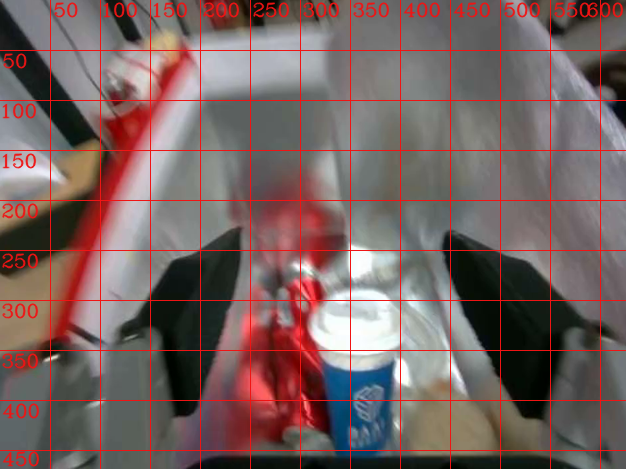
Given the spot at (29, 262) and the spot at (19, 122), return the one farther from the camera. the spot at (19, 122)
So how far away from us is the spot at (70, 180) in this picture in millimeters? 580mm
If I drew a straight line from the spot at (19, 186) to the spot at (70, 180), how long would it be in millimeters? 71mm
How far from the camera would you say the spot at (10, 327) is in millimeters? 566mm
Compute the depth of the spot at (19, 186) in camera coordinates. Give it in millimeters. 524mm
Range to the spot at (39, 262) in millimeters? 595mm
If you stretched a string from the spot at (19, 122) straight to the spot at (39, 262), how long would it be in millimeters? 256mm
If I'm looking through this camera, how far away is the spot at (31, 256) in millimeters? 580mm
